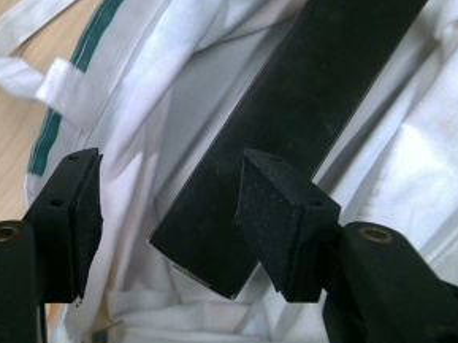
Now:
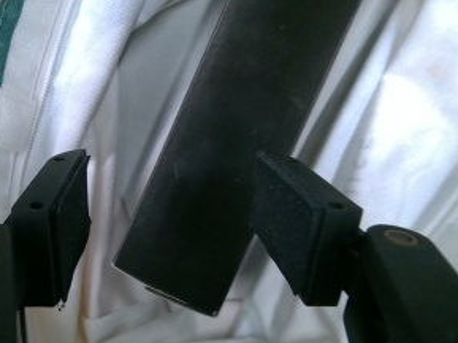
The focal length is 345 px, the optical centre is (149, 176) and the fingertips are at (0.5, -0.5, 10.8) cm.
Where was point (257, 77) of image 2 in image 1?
[297, 102]
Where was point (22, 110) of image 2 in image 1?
[95, 96]
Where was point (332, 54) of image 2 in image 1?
[362, 94]
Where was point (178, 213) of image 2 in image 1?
[213, 204]
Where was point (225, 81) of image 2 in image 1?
[270, 101]
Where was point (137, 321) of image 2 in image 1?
[152, 304]
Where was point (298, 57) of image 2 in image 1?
[334, 91]
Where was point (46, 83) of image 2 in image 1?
[117, 80]
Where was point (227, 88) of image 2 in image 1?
[271, 106]
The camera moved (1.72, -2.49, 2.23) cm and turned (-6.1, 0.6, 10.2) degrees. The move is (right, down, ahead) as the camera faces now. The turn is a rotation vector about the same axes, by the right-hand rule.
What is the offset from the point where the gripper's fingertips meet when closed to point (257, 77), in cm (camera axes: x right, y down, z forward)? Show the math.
In image 1: (297, 102)
Lens distortion: small
Without the rotation = (297, 102) rotated by (6.1, -0.6, -10.2) degrees = (278, 37)
Shift in y = 37 - 77 = -40 px
Pixels from centre = 37 - 176 = -139 px
Depth = (focal length * move down - pixels from centre * move ahead) / shift = (345 * (-2.49) - (-139) * 2.23) / (-40) = (-859.05 - (-309.97)) / (-40) = -549.08 / (-40) = 13.7 cm
Right of the camera = (x - centre x) * depth / focal length = (257 - 149) * 13.7 / 345 = 4.3 cm
Down from the camera = (y - centre y) * depth / focal length = (77 - 176) * 13.7 / 345 = -3.9 cm
Offset = (right, down, depth) - fingertips = (4.3, -3.9, 13.7) - (0.5, -0.5, 10.8) = (3.8, -3.4, 2.9) cm
Between the fingers? no
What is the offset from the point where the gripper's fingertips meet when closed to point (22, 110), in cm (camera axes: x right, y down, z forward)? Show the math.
In image 1: (95, 96)
Lens distortion: small
Without the rotation = (95, 96) rotated by (6.1, -0.6, -10.2) degrees = (73, 68)
Shift in x = 73 - 22 = 51 px
Pixels from centre = 73 - 149 = -76 px
Depth = (focal length * move right - pixels from centre * move ahead) / shift = (345 * 1.72 - (-76) * 2.23) / 51 = (593.4 - (-169.48)) / 51 = 762.88 / 51 = 15.0 cm
Right of the camera = (x - centre x) * depth / focal length = (22 - 149) * 15.0 / 345 = -5.5 cm
Down from the camera = (y - centre y) * depth / focal length = (110 - 176) * 15.0 / 345 = -2.9 cm
Offset = (right, down, depth) - fingertips = (-5.5, -2.9, 15.0) - (0.5, -0.5, 10.8) = (-6.0, -2.4, 4.2) cm
Between the fingers? no
